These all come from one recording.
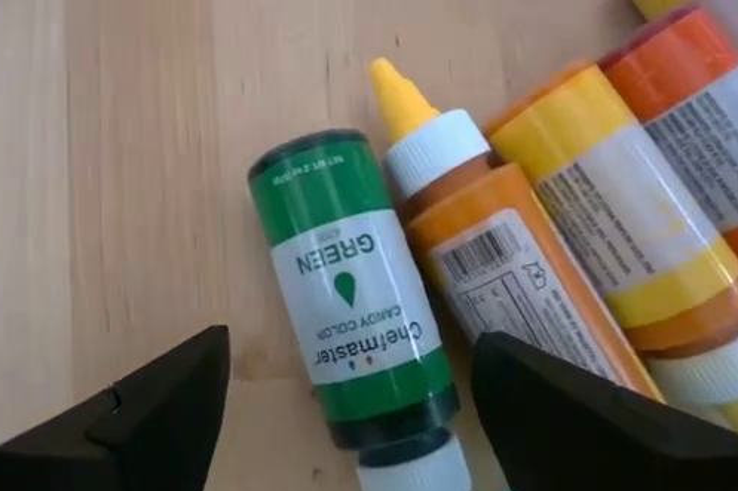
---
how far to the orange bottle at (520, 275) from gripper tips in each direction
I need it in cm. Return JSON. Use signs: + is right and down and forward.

{"right_cm": 3.5, "down_cm": -1.7, "forward_cm": 0.1}

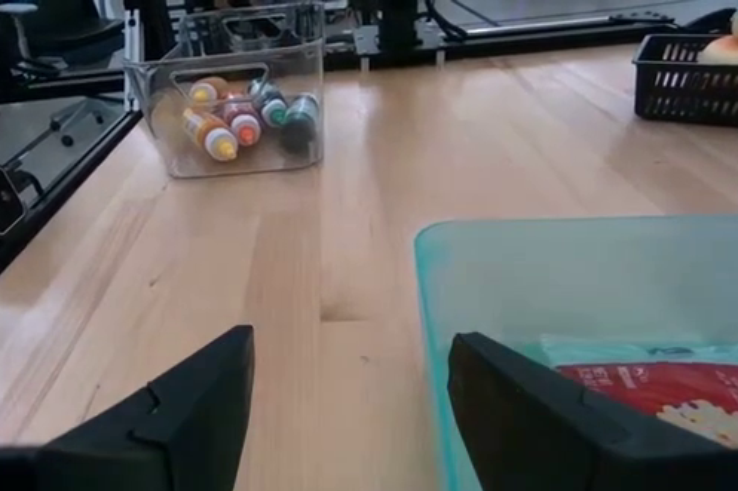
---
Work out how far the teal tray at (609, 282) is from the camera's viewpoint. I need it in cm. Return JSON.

{"value_cm": 22.1}

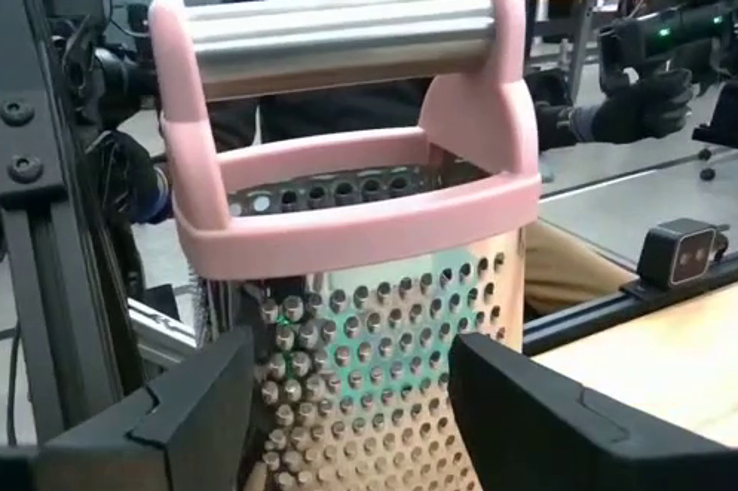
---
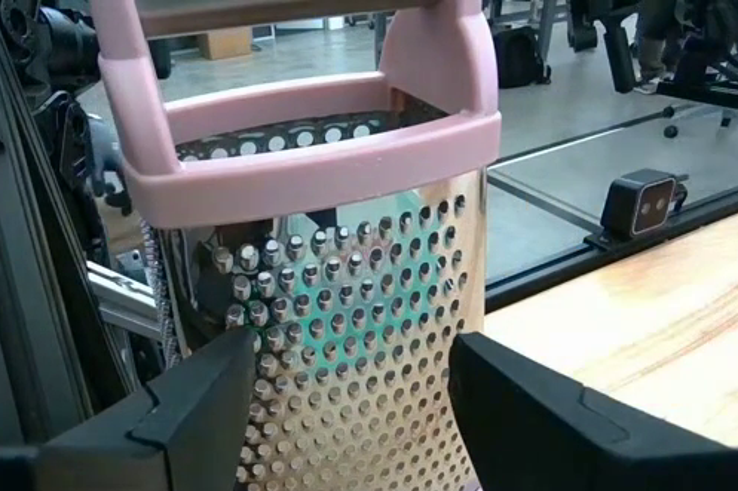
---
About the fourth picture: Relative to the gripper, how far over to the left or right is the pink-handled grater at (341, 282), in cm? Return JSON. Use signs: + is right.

{"right_cm": -0.1}

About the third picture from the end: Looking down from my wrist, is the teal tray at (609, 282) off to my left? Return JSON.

{"value": false}

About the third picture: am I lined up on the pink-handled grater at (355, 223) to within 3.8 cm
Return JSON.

{"value": true}

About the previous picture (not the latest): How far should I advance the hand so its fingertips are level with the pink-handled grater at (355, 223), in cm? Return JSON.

{"value_cm": 2.8}

